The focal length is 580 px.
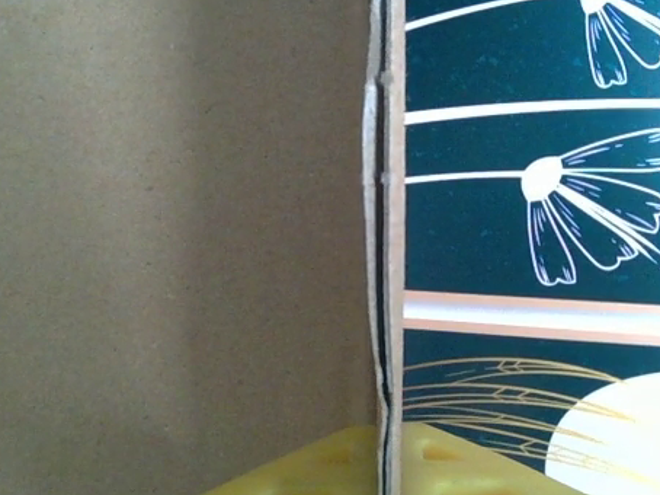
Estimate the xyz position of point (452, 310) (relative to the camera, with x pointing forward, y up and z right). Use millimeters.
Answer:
(551, -61, 120)

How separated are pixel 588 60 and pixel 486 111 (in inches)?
3.43

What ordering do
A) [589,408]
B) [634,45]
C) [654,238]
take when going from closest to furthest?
[634,45]
[654,238]
[589,408]

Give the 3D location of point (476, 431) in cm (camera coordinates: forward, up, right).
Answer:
(60.1, -19.6, 15.6)

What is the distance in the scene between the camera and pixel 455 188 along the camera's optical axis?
50.2cm

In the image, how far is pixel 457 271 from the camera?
53.4 centimetres

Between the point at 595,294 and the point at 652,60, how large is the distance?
206 millimetres

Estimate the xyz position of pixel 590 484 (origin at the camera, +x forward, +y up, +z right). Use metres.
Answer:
(0.591, -0.252, 0.278)

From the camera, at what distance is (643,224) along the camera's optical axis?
1.545 ft

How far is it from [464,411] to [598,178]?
0.905 feet

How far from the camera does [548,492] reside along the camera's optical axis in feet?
0.219

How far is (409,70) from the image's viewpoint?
47.3 cm

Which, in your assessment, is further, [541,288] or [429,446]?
[541,288]

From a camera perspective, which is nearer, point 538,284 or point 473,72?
point 473,72

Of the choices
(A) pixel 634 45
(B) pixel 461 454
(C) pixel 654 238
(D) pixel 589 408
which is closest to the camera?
(B) pixel 461 454

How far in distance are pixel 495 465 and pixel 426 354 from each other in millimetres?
518

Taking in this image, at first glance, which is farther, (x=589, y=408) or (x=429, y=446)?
(x=589, y=408)

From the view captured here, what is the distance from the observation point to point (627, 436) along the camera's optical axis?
55.6cm

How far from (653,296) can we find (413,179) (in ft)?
0.786

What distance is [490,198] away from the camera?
1.634 feet

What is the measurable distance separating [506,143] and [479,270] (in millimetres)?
121

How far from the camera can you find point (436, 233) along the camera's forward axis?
0.524m

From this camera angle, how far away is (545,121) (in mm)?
460
